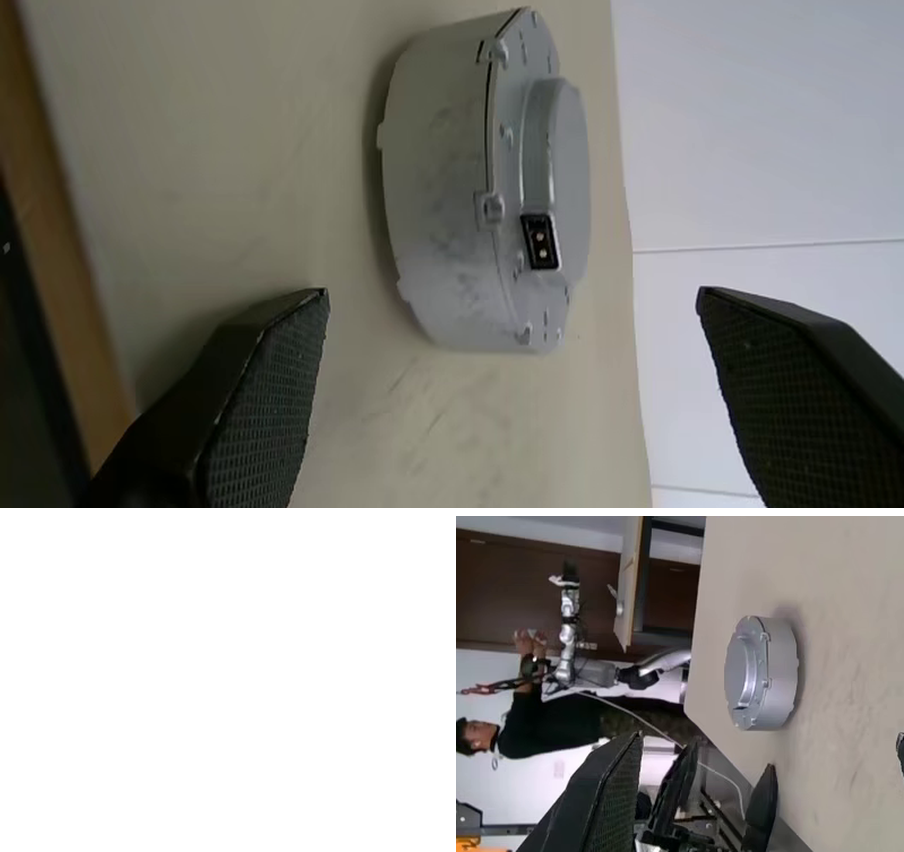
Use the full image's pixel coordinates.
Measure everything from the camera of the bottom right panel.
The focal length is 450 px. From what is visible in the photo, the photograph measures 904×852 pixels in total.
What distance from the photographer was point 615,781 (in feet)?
0.28

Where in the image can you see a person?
(532, 726)

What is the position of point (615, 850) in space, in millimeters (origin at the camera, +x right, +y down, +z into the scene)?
(-12, 30, 80)

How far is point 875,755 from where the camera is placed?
0.772 ft

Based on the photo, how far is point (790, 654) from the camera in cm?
32.6

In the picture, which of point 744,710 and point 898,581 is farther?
point 744,710

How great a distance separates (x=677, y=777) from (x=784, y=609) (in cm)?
15.9

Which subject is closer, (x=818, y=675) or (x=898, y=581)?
(x=898, y=581)

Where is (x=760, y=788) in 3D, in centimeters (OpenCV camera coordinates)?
(6.7, 8.5, 35.7)

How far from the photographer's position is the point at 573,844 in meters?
0.07

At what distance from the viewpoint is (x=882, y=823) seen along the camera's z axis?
0.23 meters

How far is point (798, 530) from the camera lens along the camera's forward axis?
338 millimetres

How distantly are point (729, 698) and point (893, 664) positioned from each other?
164 mm

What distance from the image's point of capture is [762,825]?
34.0cm

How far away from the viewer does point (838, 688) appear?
275mm

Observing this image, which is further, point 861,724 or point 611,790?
point 861,724

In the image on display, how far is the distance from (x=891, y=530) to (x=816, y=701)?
0.397 ft

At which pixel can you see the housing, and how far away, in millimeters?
(760, 672), 328 millimeters
